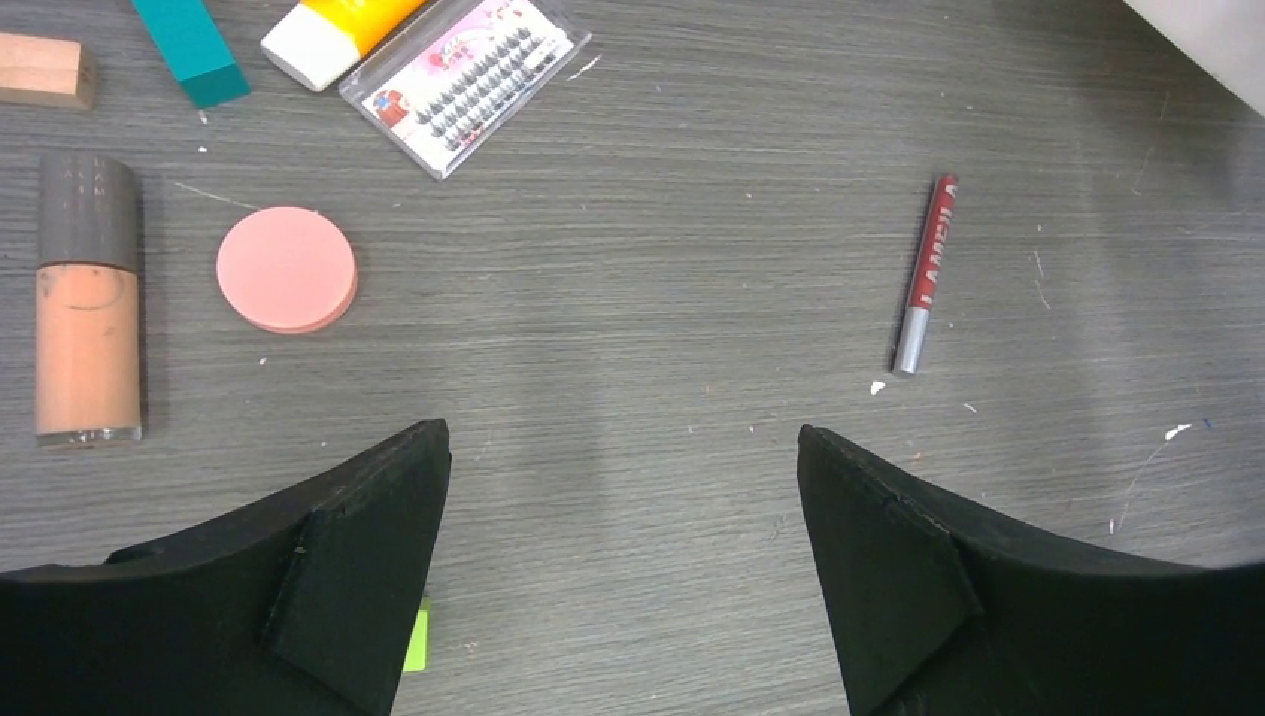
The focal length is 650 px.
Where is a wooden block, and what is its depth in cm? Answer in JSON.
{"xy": [45, 66], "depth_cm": 26.6}
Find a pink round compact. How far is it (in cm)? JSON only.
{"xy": [287, 260], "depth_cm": 27.8}
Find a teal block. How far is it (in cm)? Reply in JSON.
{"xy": [212, 73], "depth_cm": 27.6}
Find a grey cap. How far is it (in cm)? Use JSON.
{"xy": [90, 209], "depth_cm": 25.3}
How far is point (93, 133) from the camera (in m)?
0.280
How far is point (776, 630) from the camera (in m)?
0.330
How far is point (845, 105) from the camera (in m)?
0.391
